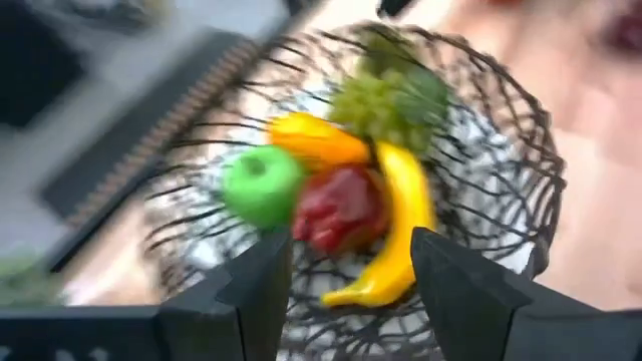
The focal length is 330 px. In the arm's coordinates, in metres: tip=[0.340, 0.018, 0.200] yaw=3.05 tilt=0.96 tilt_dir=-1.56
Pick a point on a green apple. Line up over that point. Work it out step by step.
Green apple: pixel (264, 176)
Where the gripper would land: (371, 338)
Error right in the picture ≈ -0.082 m
Error up in the picture ≈ 0.123 m
Picture right, in the arm's axes = (cos(yaw), sin(yaw)) = (cos(3.05), sin(3.05)) = (-0.996, 0.091)
Picture up, in the arm's axes = (-sin(yaw), cos(yaw)) = (-0.091, -0.996)
Move = error right × picture right + error up × picture up = -0.082 × (-0.996, 0.091) + 0.123 × (-0.091, -0.996) = (0.070, -0.130) m
New position = tip + move = (0.340, 0.018) + (0.070, -0.130) = (0.410, -0.112) m
Distance to move = √(0.070² + (-0.130)²) = 0.148 m
Lined up before moving (within 0.02 m)? 0.148 ≥ 0.02, so no
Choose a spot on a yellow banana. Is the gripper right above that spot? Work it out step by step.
Yellow banana: pixel (386, 279)
Where the gripper would land: (371, 338)
Error right in the picture ≈ 0.017 m
Error up in the picture ≈ 0.037 m
Picture right, in the arm's axes = (cos(yaw), sin(yaw)) = (cos(3.05), sin(3.05)) = (-0.996, 0.091)
Picture up, in the arm's axes = (-sin(yaw), cos(yaw)) = (-0.091, -0.996)
Move = error right × picture right + error up × picture up = 0.017 × (-0.996, 0.091) + 0.037 × (-0.091, -0.996) = (-0.020, -0.035) m
New position = tip + move = (0.340, 0.018) + (-0.020, -0.035) = (0.320, -0.017) m
Distance to move = √((-0.020)² + (-0.035)²) = 0.040 m
Lined up (within 0.02 m)? 0.040 ≥ 0.02, so no
